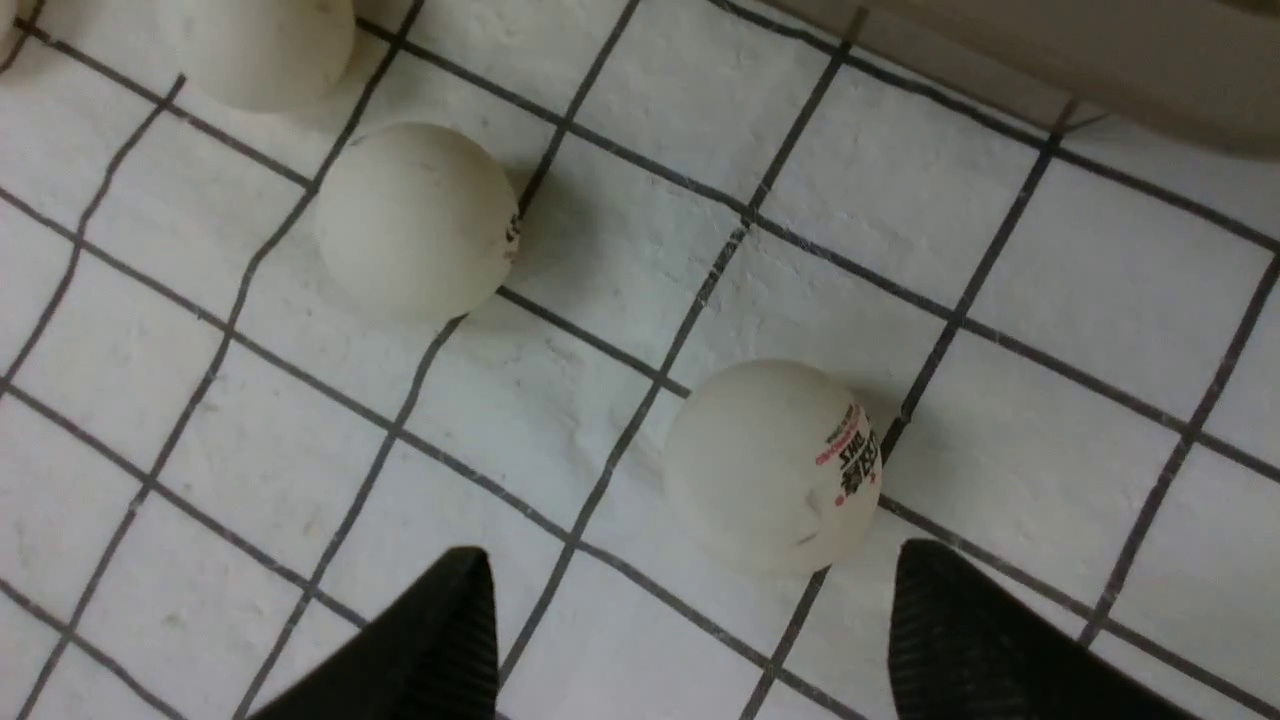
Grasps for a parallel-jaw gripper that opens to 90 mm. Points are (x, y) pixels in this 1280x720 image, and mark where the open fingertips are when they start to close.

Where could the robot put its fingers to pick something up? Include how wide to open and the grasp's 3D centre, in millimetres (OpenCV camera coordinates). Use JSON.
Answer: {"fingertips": [[365, 360], [525, 122]], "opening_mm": 62, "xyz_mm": [-46, -29, 197]}

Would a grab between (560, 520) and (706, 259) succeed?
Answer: No

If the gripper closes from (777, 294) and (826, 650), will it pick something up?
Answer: Yes

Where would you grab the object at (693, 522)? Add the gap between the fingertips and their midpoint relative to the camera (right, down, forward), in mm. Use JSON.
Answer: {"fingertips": [[710, 610], [838, 326]], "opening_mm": 61, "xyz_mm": [23, 18, 178]}

